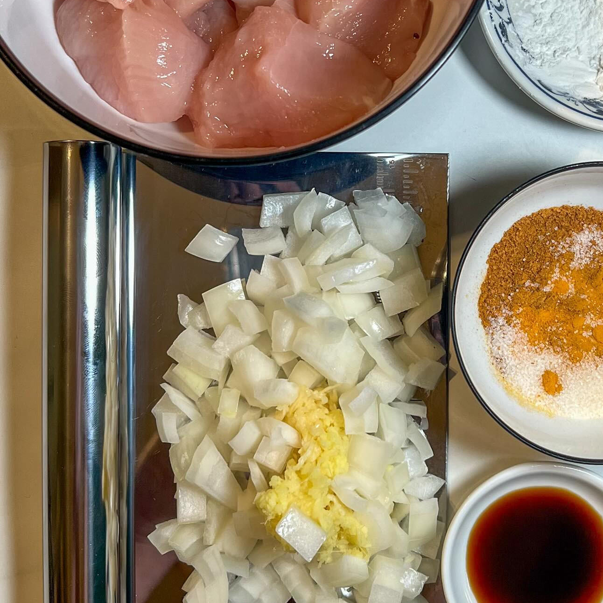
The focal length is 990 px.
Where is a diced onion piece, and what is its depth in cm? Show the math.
Location: (213, 474)
Edge pixels: (197, 448), (233, 508)
Apparent span = sqrt((233 - 197)^2 + (508 - 448)^2) = 70 px
Physical span ≈ 2.1 cm
Depth = focal length * physical span / apparent span = 990 * 2.1 / 70 = 29.7 cm
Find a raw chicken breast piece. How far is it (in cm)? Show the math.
Location: (281, 85)
Edge pixels: (192, 100), (378, 68)
Apparent span = sqrt((378 - 192)^2 + (100 - 68)^2) = 189 px
Physical span ≈ 4.8 cm
Depth = focal length * physical span / apparent span = 990 * 4.8 / 189 = 25.1 cm
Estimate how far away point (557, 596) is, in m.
0.31
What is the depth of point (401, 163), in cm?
30.0
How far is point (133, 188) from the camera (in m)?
0.30
